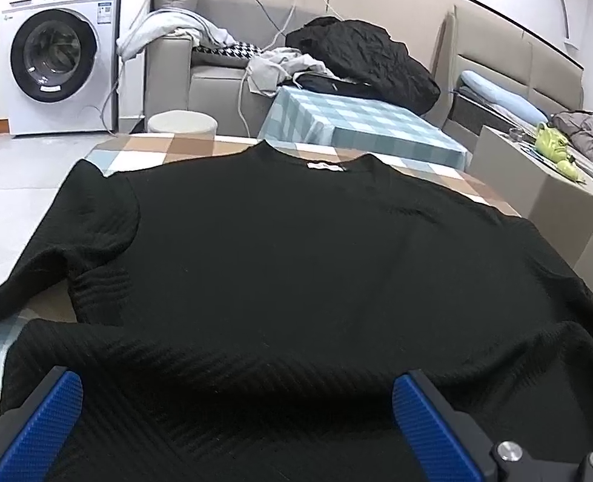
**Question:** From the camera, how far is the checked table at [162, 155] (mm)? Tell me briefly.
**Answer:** From the viewpoint of this photo, the checked table at [162, 155] is 608 mm away.

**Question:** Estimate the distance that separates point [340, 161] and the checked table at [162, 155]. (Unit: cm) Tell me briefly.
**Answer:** The straight-line distance between point [340, 161] and the checked table at [162, 155] is 35.0 cm.

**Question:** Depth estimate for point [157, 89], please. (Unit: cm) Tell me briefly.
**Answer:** Point [157, 89] is at a depth of 163.3 cm.

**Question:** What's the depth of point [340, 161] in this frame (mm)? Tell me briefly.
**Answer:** Relative to the camera, point [340, 161] sits at a depth of 745 mm.

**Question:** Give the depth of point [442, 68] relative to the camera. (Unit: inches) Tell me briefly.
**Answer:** Point [442, 68] is at a depth of 114.2 in.

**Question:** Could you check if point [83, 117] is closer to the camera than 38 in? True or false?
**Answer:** false

